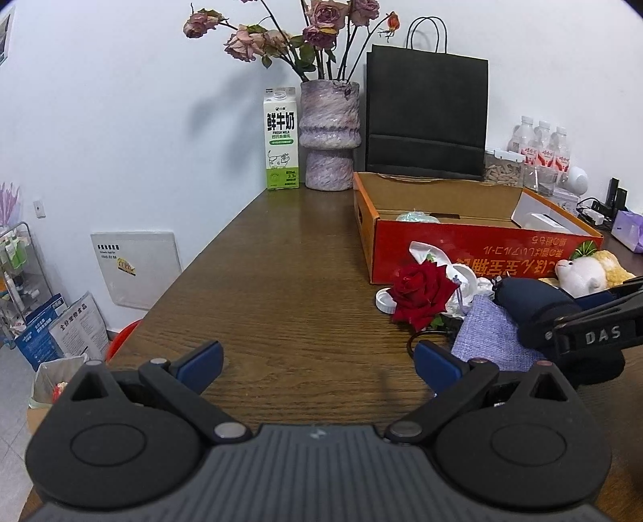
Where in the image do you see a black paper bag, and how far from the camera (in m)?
[426,117], 0.541 m

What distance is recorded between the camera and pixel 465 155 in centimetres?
55.9

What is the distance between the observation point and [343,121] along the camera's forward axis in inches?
22.08

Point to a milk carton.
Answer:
(281, 139)

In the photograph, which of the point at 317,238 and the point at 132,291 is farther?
the point at 132,291

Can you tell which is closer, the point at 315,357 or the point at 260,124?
the point at 315,357

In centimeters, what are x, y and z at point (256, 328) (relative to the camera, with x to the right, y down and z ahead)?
(-5.5, 5.2, 25.6)

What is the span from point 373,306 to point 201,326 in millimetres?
162

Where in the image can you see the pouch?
(494, 338)

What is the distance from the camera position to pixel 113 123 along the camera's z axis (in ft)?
2.35

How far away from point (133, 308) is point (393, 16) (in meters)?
1.30

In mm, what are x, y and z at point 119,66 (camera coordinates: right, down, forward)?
(-626, -636, 618)

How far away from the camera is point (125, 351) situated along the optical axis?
0.22m

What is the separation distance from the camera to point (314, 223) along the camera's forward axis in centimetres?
47.2

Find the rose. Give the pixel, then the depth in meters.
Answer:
(422, 295), 0.231 meters

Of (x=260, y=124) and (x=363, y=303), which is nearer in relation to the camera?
(x=363, y=303)

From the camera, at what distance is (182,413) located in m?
0.07

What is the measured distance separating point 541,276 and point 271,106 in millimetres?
594

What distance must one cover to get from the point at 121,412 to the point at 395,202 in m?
0.50

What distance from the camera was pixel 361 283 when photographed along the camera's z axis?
1.038ft

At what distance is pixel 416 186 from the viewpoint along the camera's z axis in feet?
1.57
